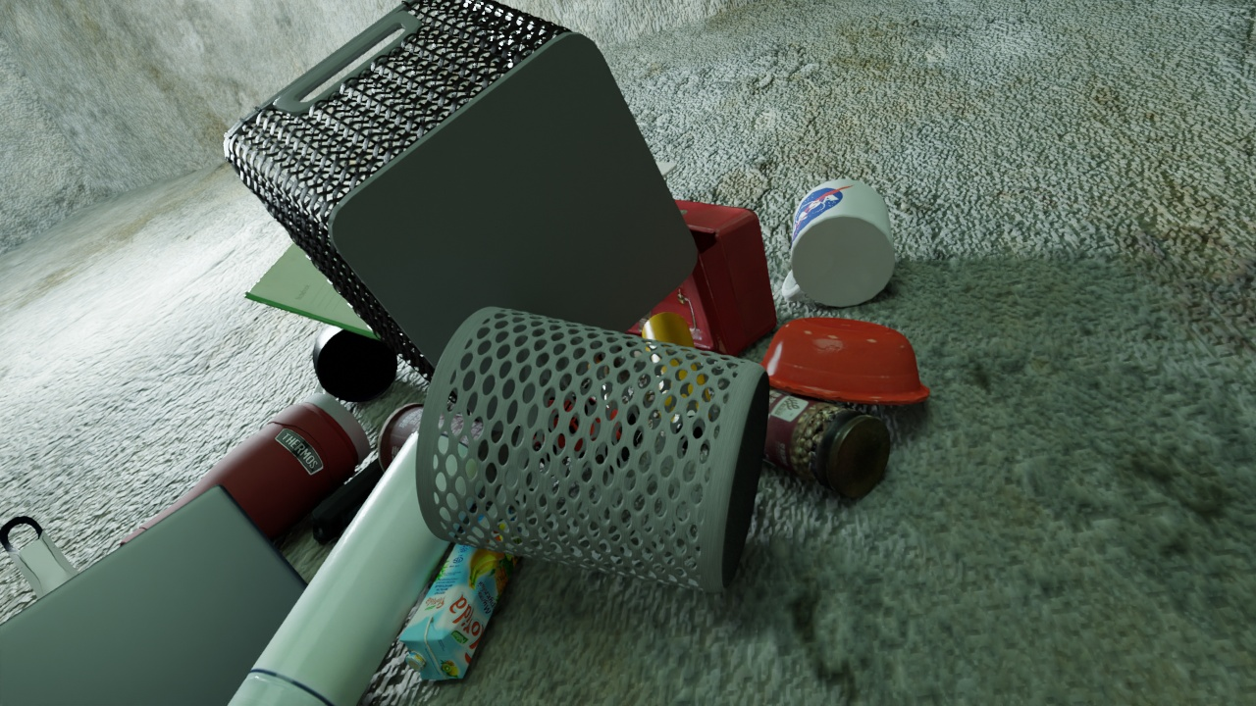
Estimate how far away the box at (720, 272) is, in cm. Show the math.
Opposite edges: (713, 204), (713, 351)
Physical size ≈ 13.8 cm
Apparent size = 351 - 204 = 147 px
Focal length ≈ 900 px
Distance = focal length · physical size / apparent size = 900 · 13.8 / 147 = 84.5 cm
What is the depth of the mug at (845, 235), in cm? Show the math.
Opposite edges: (838, 179), (838, 307)
Physical size ≈ 12.1 cm
Apparent size = 307 - 179 = 128 px
Distance = focal length · physical size / apparent size = 900 · 12.1 / 128 = 85.1 cm
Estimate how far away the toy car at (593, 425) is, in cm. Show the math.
Opposite edges: (532, 439), (633, 439)
Physical size ≈ 8.3 cm
Apparent size = 633 - 532 = 101 px
Distance = focal length · physical size / apparent size = 900 · 8.3 / 101 = 74.0 cm
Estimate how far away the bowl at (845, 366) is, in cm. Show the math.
Opposite edges: (761, 362), (922, 383)
Physical size ≈ 12.0 cm
Apparent size = √((922 - 761)² + (383 - 362)²) = 162 px
Distance = focal length · physical size / apparent size = 900 · 12.0 / 162 = 66.7 cm
